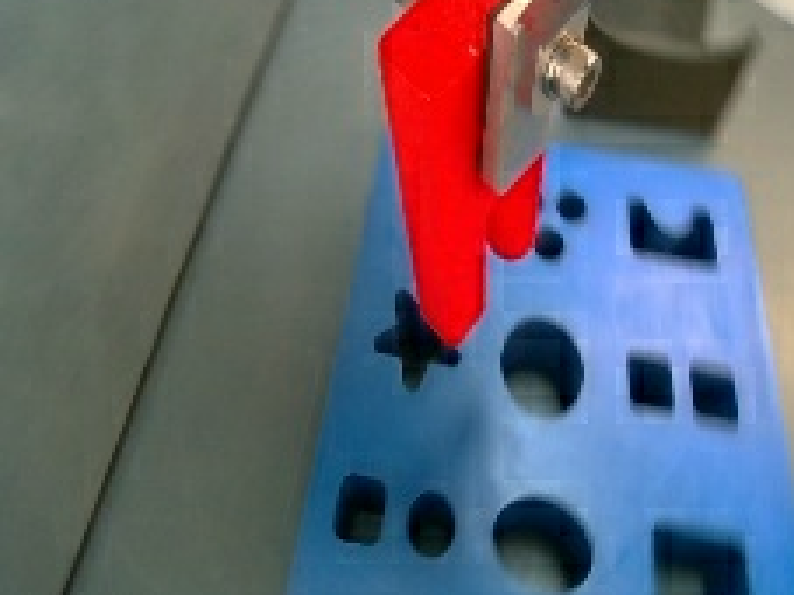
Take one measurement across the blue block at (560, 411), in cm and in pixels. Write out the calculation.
Real span ≈ 23.0 cm
Edge pixels: (327, 411), (778, 411)
Apparent span = 778 - 327 = 451 px
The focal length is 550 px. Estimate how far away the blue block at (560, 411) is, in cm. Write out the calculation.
Distance from the camera = focal length * real span / apparent span = 550 * 23.0 / 451 = 28.0 cm
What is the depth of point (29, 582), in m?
0.267
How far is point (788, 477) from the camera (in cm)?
26.3
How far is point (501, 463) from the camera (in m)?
0.266
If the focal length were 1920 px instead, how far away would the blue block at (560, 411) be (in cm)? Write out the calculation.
Distance from the camera = focal length * real span / apparent span = 1920 * 23.0 / 451 = 97.9 cm
